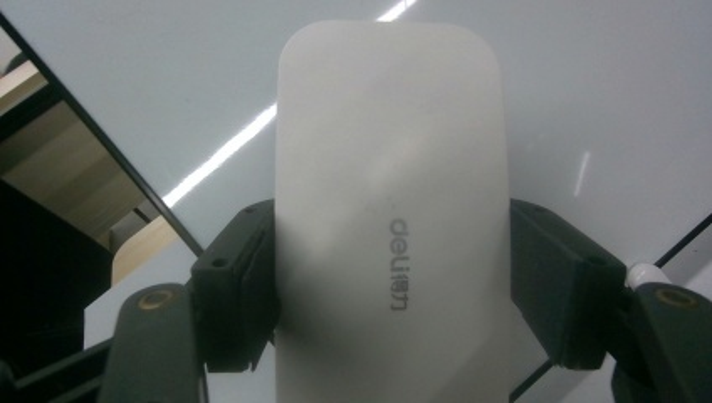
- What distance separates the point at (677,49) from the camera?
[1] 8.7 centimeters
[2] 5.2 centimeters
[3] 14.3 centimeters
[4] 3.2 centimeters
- 3
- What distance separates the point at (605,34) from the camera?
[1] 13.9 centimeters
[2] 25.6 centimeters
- 1
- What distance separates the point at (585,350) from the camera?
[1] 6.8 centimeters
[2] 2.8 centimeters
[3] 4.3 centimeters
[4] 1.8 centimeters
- 1
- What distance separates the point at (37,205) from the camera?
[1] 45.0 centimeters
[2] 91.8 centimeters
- 2
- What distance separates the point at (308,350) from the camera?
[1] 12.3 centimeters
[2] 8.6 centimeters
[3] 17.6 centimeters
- 2
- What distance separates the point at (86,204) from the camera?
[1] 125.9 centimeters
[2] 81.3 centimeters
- 1
